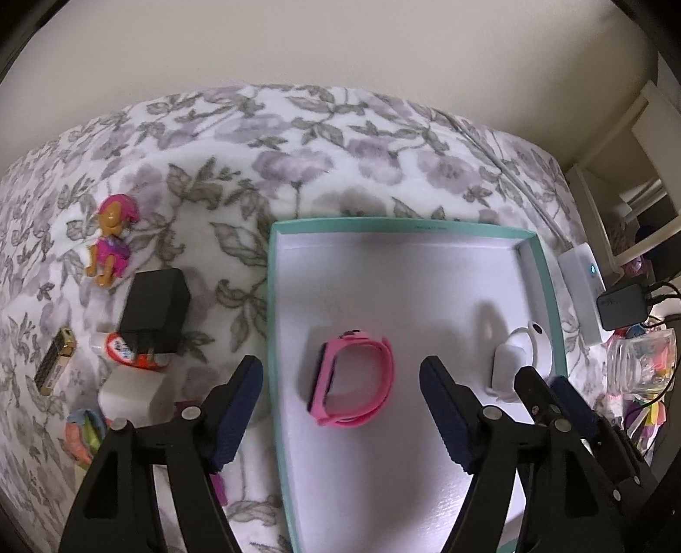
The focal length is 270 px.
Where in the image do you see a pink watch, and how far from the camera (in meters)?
(352, 379), 0.164 meters

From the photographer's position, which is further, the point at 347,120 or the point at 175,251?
the point at 347,120

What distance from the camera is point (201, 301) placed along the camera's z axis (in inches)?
6.81

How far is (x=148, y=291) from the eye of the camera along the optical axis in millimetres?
138

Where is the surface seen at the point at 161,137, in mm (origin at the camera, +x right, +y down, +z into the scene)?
(-203, -162, 224)

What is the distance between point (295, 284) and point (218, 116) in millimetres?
222

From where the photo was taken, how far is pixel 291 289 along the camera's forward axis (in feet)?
0.593

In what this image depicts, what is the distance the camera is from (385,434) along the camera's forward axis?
15.3 cm

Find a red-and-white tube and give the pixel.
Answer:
(128, 351)

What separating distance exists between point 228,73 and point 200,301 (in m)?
0.295

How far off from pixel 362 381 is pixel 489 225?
0.508 ft

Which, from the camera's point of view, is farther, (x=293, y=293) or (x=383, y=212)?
(x=383, y=212)

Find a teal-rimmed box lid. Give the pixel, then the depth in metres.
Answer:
(384, 224), 0.182 metres

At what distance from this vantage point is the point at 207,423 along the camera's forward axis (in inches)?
2.59

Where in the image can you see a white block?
(132,394)

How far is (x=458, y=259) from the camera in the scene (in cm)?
20.6

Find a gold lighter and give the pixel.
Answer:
(56, 361)

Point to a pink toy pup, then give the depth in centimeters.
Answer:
(112, 240), 15.6 centimeters

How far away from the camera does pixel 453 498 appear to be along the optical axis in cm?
13.7

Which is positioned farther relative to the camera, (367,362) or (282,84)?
(282,84)

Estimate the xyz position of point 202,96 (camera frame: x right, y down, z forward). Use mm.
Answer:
(-176, -236, 254)

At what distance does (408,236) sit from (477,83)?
27.3cm

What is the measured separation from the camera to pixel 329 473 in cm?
14.0
